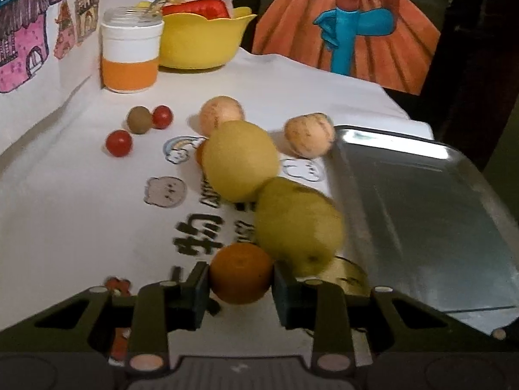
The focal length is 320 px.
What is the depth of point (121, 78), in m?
0.376
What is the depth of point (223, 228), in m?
0.224
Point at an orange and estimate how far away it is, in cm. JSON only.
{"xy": [242, 273], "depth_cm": 13.5}
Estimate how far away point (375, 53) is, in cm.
85.1
